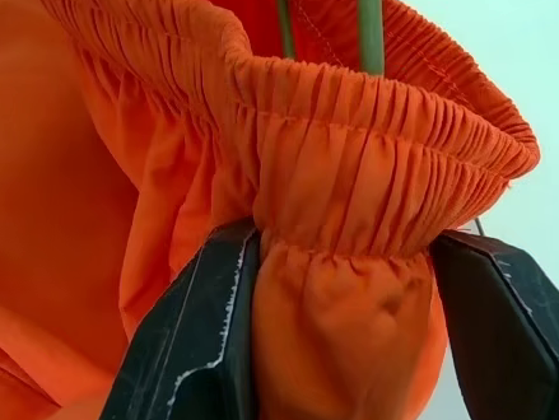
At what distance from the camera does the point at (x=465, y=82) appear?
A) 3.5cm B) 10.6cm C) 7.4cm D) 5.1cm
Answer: B) 10.6cm
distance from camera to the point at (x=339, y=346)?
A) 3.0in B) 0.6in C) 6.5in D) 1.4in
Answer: A) 3.0in
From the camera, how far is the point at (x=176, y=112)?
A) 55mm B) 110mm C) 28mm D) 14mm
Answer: B) 110mm
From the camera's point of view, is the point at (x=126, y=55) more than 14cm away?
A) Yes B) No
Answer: B) No
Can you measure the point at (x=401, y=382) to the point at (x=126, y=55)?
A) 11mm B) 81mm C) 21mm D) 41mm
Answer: B) 81mm
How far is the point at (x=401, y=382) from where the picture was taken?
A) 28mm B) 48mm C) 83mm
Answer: C) 83mm
